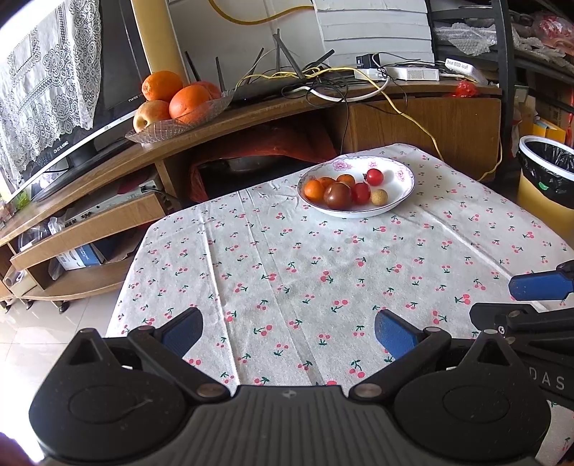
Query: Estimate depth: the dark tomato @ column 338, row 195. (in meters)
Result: 0.353
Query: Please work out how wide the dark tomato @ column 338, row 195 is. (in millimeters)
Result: 39
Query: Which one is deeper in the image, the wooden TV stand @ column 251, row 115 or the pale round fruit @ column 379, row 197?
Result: wooden TV stand
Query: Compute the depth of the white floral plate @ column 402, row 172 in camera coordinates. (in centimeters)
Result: 38.7
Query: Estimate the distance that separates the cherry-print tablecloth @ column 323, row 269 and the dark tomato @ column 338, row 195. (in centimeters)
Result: 10.9
